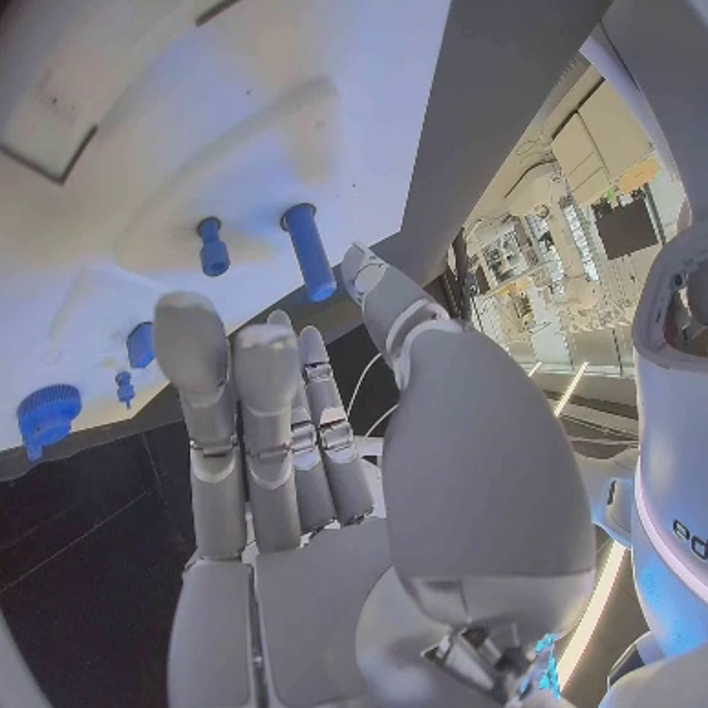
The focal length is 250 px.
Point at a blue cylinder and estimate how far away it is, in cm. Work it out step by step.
Pixel: (310, 253)
Edges: (295, 205), (321, 298)
Span in pixels = sqrt((321 - 295)**2 + (298 - 205)**2) = 97 px
Physical span ~ 4.6 cm
Depth = focal length * physical span / span in pixels = 250 * 4.6 / 97 = 11.9 cm
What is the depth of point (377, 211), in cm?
18.0
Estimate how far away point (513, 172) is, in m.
1.901
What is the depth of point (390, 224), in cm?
21.3
